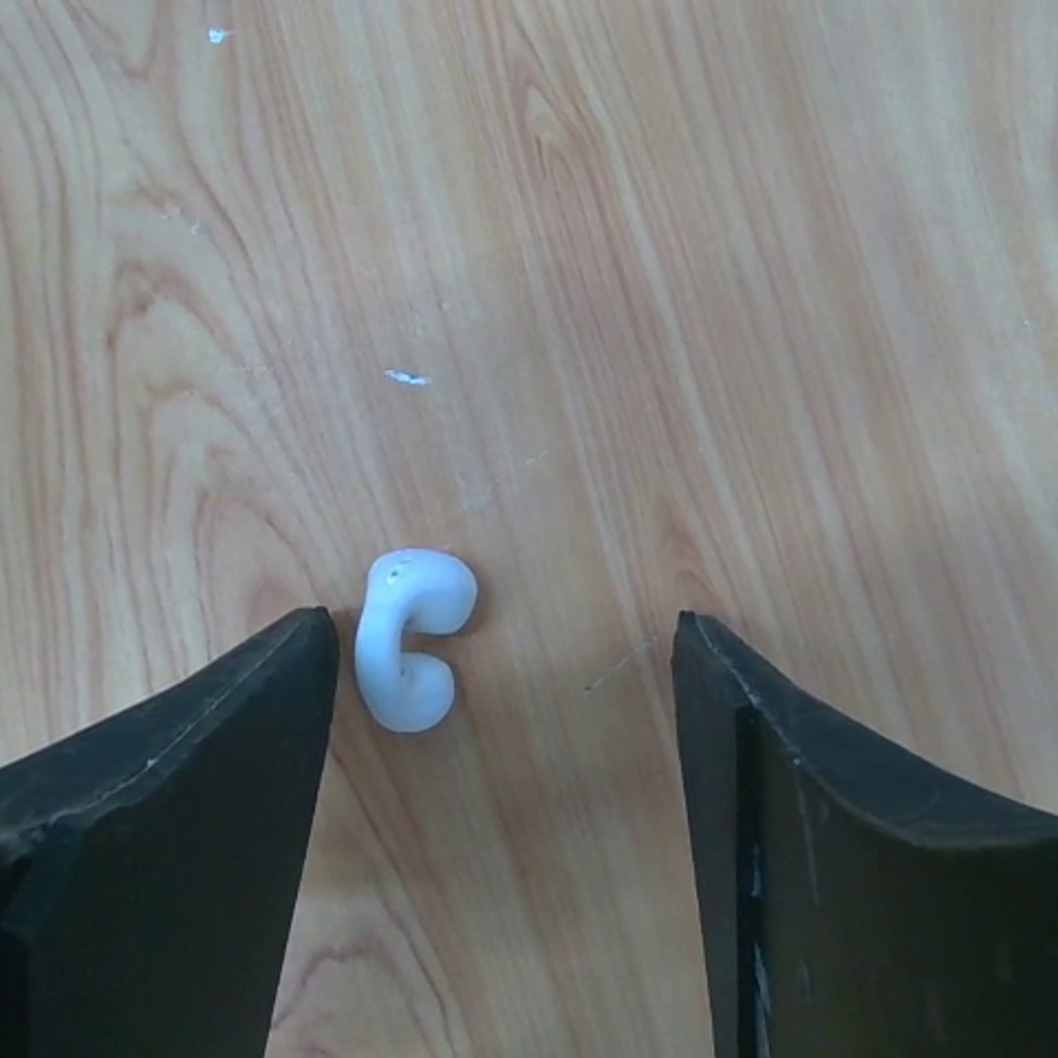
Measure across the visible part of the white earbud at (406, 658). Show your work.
True span ≈ 2.9 cm
Opposite edges: (390, 730), (430, 552)
Span in pixels = sqrt((430 - 390)^2 + (730 - 552)^2) = 182 px
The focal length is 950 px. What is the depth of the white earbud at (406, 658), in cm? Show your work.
Distance = focal length * true span / span in pixels = 950 * 2.9 / 182 = 15.1 cm
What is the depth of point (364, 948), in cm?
15.4
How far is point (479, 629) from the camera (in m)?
0.15
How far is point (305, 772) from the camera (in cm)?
12.9
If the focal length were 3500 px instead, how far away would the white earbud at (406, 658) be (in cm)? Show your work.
Distance = focal length * true span / span in pixels = 3500 * 2.9 / 182 = 55.8 cm
